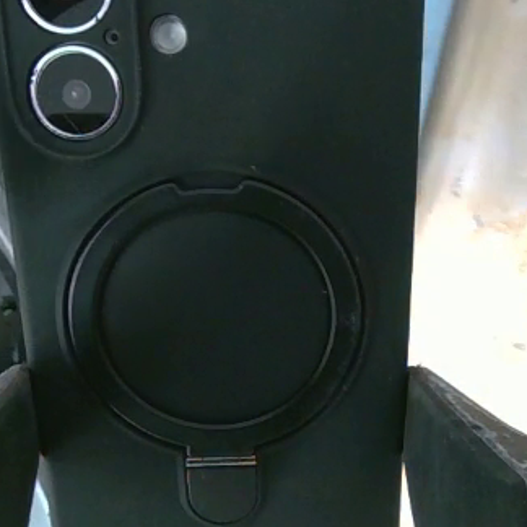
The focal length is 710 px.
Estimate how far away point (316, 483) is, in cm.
14.1
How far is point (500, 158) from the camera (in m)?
0.183
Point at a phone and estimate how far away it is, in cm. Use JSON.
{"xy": [204, 12], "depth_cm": 11.6}
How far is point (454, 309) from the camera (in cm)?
19.9
